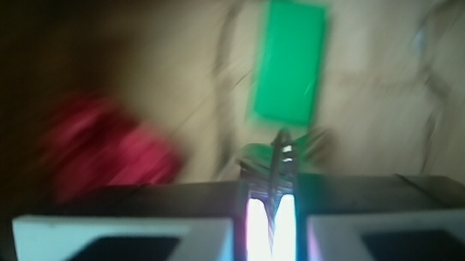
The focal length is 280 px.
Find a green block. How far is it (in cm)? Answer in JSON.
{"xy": [289, 58], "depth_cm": 13.4}
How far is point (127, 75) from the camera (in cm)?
15.5
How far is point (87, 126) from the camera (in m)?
0.115
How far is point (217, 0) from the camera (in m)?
0.150
